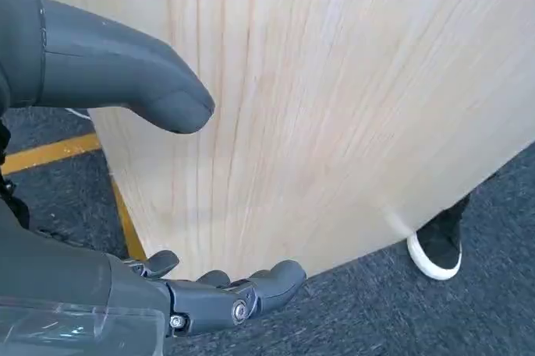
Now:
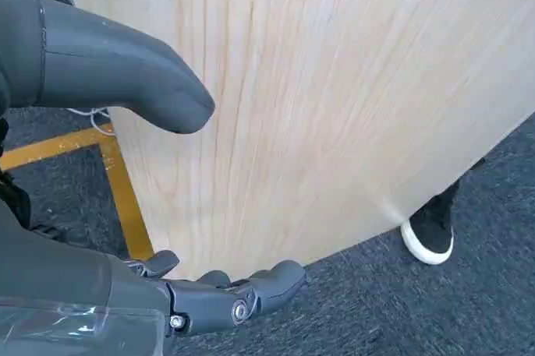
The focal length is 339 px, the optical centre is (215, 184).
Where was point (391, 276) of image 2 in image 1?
[396, 291]
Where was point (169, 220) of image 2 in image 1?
[166, 239]
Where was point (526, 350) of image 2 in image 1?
out of view
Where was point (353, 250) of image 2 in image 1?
[358, 263]
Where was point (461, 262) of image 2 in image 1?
[469, 279]
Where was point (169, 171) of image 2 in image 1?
[165, 193]
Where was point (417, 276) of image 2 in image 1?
[423, 292]
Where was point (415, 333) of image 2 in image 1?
[419, 350]
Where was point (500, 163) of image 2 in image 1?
[512, 177]
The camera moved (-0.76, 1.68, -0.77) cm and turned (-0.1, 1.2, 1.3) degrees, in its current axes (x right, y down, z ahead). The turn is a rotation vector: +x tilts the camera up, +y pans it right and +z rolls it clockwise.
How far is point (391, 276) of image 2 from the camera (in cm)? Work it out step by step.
Same point in image 1: (396, 291)
Lens distortion: small
Without the rotation = (396, 291) rotated by (0.1, -1.2, -1.3) degrees = (389, 285)
Disparity in y = 285 − 276 = 9 px, too small to triangulate
Depth ≈ 74.5 cm
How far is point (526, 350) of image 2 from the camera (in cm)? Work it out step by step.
Same point in image 1: out of view, so can't triangulate
Depth ≈ 68.2 cm
